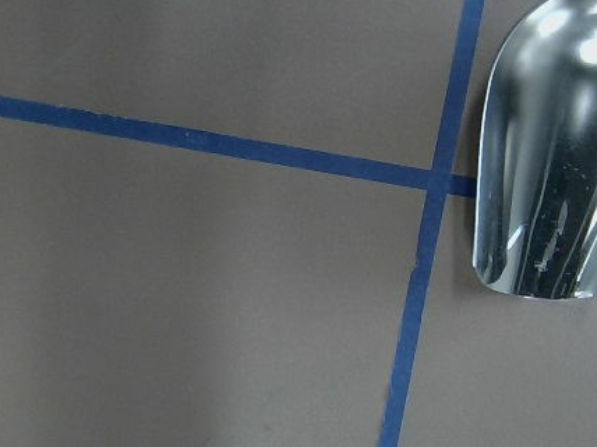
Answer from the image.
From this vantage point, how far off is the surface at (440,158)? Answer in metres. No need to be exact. It's roughly 0.32m from the lens.
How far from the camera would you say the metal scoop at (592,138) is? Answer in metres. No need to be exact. It's roughly 0.28m from the lens.
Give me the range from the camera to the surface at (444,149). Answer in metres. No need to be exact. I'd say 0.32m.
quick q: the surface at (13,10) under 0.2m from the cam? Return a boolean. false
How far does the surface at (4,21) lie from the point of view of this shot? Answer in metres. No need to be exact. Looks like 0.31m.
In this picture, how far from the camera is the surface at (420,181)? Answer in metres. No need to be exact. It's roughly 0.32m from the lens.
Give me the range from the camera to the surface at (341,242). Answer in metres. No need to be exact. 0.32m or so.
